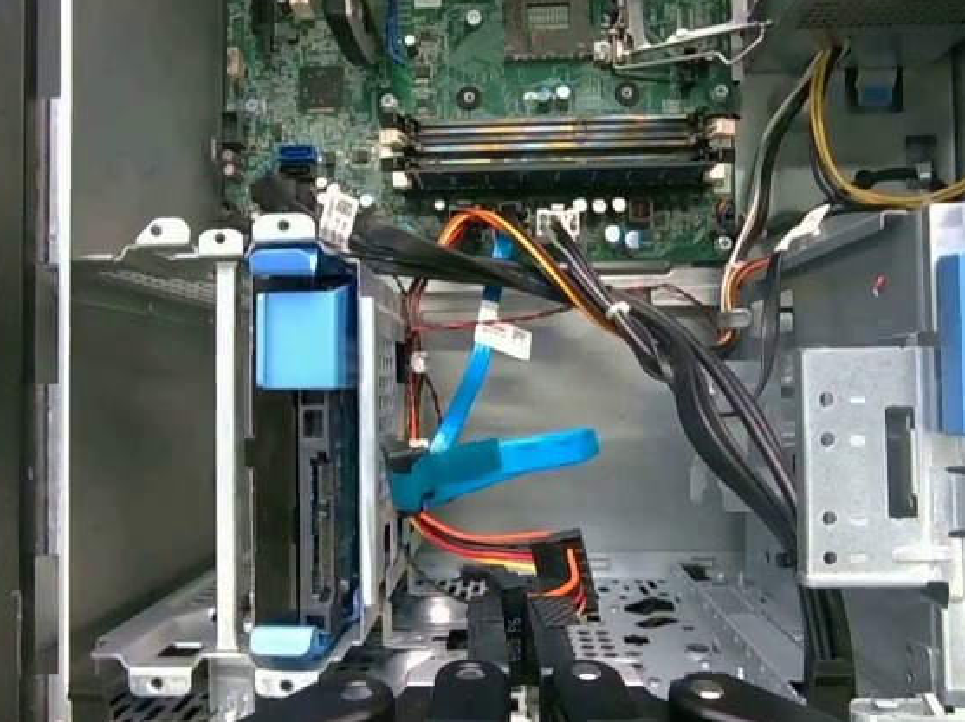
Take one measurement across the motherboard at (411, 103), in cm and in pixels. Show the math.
True size ≈ 24.4 cm
Edges: (227, 103), (735, 103)
Size in the image = 735 - 227 = 508 px
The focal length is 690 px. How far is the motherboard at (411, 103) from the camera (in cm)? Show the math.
Distance = focal length × true size / size in the image = 690 × 24.4 / 508 = 33.1 cm
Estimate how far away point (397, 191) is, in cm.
32.9
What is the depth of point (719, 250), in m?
0.319
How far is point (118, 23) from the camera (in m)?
0.245
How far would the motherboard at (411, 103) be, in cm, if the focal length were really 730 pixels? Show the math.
Distance = focal length × true size / size in the image = 730 × 24.4 / 508 = 35.1 cm
